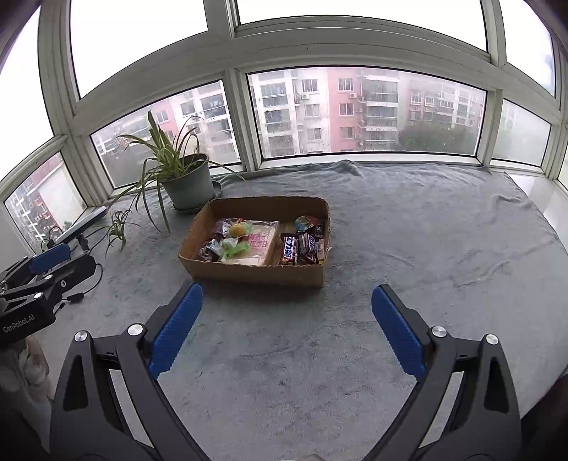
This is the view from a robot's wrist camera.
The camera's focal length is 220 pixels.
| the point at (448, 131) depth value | 55.4 cm |
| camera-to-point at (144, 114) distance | 56.3 cm |
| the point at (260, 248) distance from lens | 37.1 cm |
